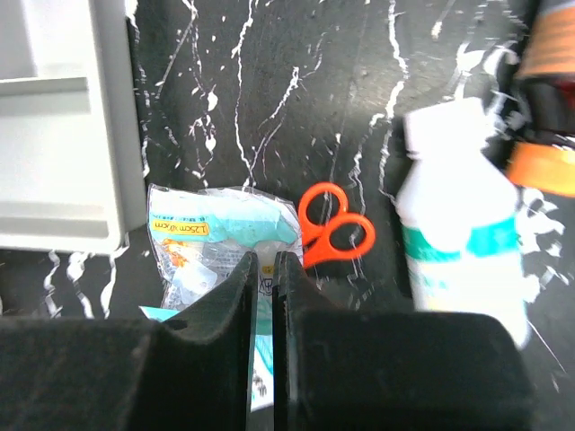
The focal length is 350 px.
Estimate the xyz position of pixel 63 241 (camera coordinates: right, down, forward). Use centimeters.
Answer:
(-12.1, 1.2, 18.8)

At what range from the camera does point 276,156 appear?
0.607ft

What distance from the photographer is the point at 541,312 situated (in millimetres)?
172

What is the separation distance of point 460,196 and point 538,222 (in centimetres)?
6.3

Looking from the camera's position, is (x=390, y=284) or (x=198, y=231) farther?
(x=390, y=284)

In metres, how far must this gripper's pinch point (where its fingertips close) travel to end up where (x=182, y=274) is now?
0.038

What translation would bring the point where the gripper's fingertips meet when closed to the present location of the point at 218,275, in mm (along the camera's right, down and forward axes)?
(-22, 7, 2)

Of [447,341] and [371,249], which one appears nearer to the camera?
[447,341]

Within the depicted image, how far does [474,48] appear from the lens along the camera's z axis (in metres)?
0.153

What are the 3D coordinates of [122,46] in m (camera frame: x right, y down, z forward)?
(-0.087, -0.091, 0.184)

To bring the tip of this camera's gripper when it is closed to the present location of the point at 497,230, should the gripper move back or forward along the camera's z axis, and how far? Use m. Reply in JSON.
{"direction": "back", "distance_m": 0.021}

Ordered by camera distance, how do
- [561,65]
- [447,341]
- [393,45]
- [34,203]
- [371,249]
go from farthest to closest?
[34,203] → [371,249] → [393,45] → [561,65] → [447,341]

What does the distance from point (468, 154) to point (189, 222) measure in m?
0.112

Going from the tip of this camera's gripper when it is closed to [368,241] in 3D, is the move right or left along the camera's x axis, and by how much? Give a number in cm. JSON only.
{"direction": "right", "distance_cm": 4.9}

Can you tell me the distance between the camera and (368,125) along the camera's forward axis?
0.171 meters

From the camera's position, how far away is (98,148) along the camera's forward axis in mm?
169

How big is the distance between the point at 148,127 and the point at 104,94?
0.115ft

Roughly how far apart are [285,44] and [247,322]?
0.134 metres

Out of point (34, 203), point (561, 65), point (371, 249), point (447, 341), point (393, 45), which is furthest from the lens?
point (34, 203)

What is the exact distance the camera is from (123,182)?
0.185 m

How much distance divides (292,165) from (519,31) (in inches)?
4.51

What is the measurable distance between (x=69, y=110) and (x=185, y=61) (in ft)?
0.263

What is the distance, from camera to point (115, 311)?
235mm

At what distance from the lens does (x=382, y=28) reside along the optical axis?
16.0cm

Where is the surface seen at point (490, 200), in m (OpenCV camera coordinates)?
(0.074, -0.007, 0.129)

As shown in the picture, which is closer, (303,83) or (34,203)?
(303,83)

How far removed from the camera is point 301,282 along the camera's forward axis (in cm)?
10.5
